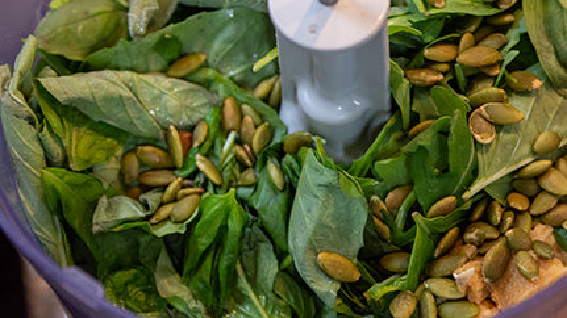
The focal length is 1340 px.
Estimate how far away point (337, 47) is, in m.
0.404
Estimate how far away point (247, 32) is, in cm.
46.0
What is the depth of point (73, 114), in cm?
44.1
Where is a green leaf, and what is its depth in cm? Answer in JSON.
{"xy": [132, 100], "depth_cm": 44.3}
